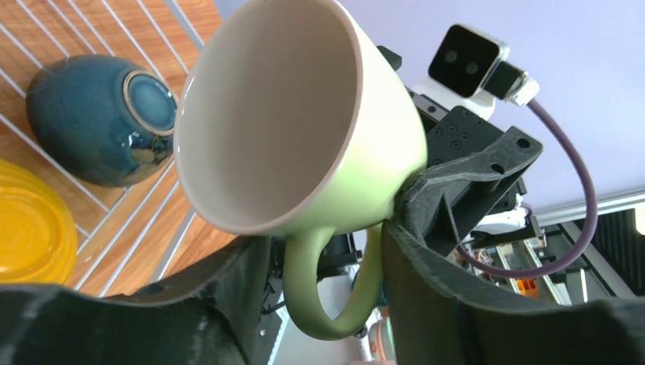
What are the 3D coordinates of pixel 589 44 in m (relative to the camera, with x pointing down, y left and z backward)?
(-0.268, -0.494, -0.615)

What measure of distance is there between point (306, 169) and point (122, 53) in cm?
37.7

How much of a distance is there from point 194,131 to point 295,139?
1.62 inches

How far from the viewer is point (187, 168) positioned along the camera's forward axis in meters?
0.116

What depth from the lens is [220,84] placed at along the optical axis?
0.428ft

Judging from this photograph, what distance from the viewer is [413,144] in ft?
0.408

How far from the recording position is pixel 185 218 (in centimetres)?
41.4

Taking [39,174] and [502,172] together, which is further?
[39,174]

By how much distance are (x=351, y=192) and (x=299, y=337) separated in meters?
0.552

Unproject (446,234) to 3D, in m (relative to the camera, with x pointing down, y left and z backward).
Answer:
(0.027, -0.064, -0.179)

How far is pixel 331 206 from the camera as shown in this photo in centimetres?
10.0

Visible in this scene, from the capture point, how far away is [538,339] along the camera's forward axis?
31 millimetres

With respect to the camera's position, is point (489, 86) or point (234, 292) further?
point (489, 86)

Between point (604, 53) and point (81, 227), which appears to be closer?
point (81, 227)

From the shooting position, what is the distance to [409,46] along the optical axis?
2.211ft

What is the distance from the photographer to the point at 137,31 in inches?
16.52

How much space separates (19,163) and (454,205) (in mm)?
326
